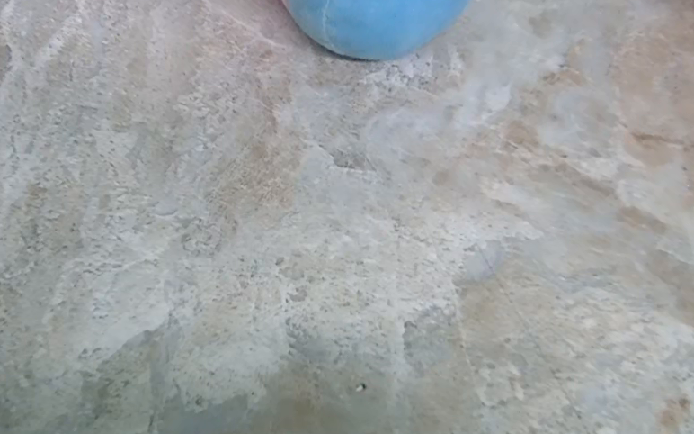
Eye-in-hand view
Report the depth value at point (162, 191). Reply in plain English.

About 19.8cm.

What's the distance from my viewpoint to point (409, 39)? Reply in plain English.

Approximately 21.3cm.

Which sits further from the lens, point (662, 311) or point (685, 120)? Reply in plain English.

It would be point (685, 120).

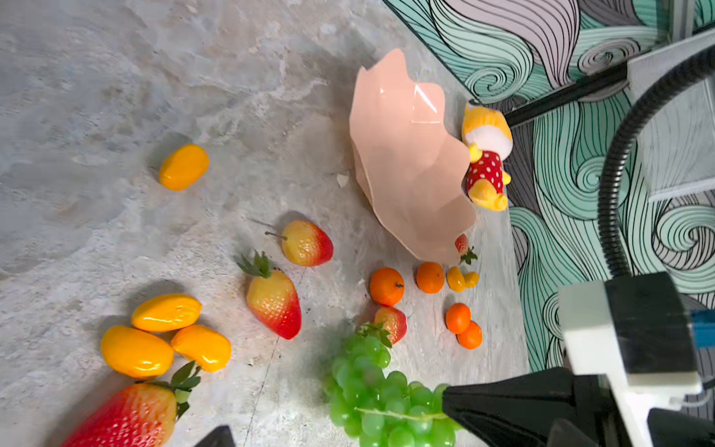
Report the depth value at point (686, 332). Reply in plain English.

About 10.8cm.

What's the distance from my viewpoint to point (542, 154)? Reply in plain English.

Approximately 82.2cm.

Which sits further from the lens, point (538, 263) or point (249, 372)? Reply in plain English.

It would be point (538, 263).

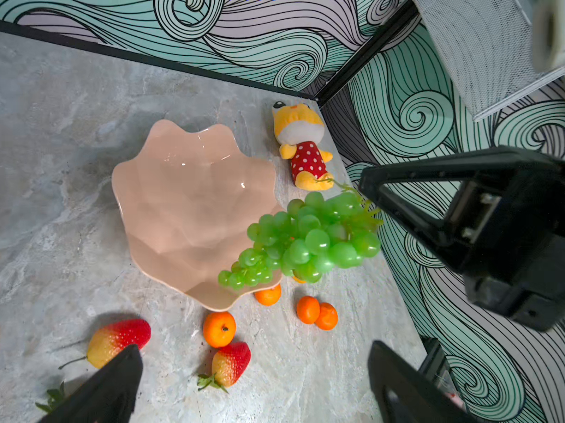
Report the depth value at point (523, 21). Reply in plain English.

About 47.0cm.

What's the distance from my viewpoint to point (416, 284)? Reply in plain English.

Approximately 69.8cm.

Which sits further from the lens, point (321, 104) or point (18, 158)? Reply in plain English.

It would be point (321, 104).

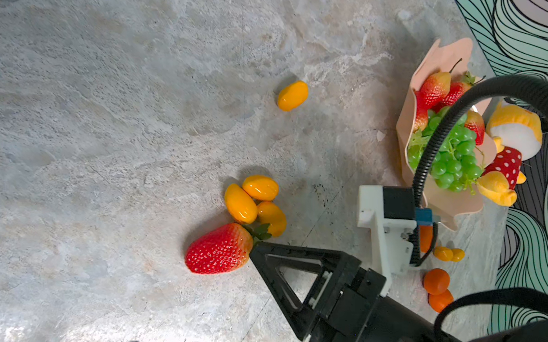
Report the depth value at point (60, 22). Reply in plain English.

About 19.2cm.

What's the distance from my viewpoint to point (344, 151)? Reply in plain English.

Approximately 34.7cm.

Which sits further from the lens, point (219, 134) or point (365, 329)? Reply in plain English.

It would be point (219, 134).

